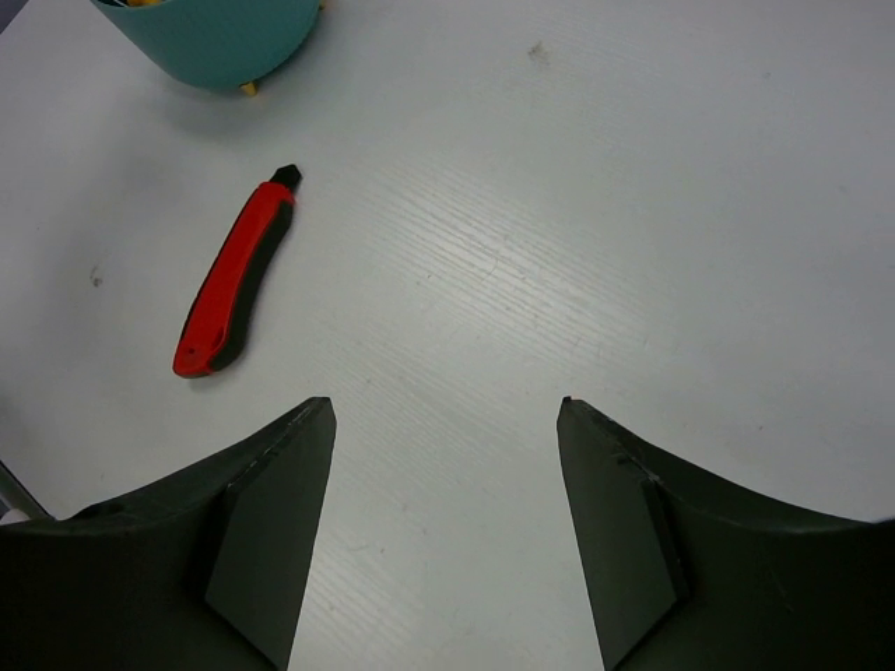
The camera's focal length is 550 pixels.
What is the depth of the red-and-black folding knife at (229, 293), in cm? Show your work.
True span ≈ 15.2 cm
Edges: (197, 376), (278, 169)
Span in pixels = √((278 - 197)² + (376 - 169)²) = 222 px
Depth = focal length × true span / span in pixels = 550 × 15.2 / 222 = 37.7 cm
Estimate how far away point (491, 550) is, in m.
0.290
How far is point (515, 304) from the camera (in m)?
0.324
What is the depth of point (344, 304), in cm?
35.0
